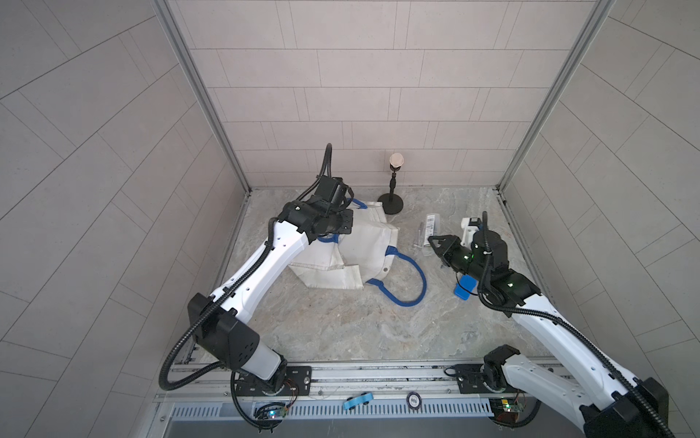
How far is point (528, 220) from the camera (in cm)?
106.4
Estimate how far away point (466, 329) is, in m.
0.834
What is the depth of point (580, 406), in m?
0.465
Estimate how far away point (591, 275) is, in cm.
77.9
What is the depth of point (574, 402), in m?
0.478
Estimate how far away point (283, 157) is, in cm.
113.8
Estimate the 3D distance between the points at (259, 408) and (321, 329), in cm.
24.4
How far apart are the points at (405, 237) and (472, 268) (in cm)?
43.5
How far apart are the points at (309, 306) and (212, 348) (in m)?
0.457
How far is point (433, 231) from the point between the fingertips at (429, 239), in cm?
2.5
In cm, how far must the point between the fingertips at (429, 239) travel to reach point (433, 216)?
7.5
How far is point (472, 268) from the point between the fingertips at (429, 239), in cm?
16.7
